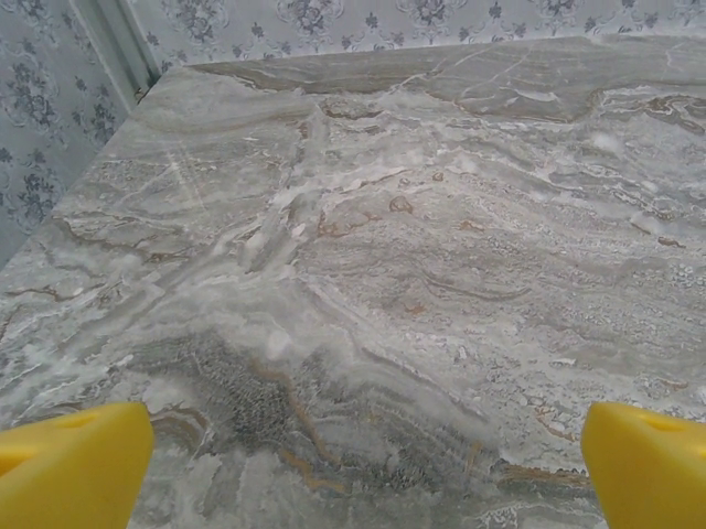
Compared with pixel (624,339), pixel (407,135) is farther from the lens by 12.1 cm.
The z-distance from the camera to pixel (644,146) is 26.8 cm.
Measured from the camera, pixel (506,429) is 16.4 cm away.
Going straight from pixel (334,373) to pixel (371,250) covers 7.4 cm.
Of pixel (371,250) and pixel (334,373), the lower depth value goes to pixel (334,373).
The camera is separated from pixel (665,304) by 19.2 cm.
